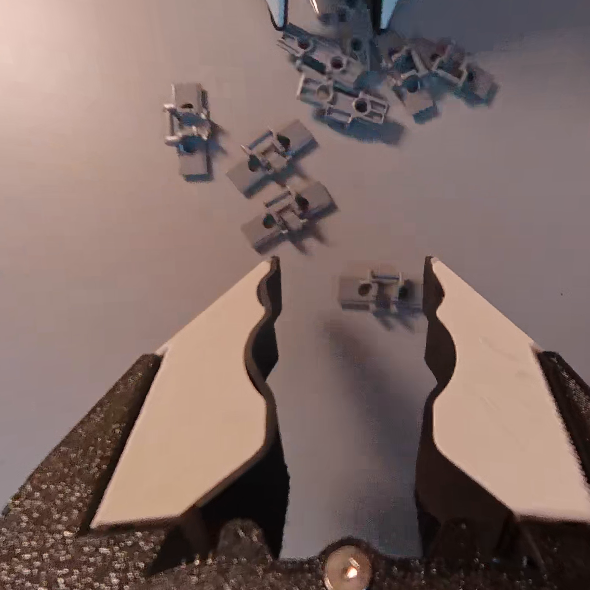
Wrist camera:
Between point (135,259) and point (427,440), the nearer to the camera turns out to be point (427,440).
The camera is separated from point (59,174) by 18.4 cm.
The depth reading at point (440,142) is 17.8 cm.
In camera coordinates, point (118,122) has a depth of 18.5 cm.
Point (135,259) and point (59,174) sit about 4.4 cm from each other.
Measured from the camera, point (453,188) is 17.6 cm away.
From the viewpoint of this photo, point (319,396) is 17.1 cm away.
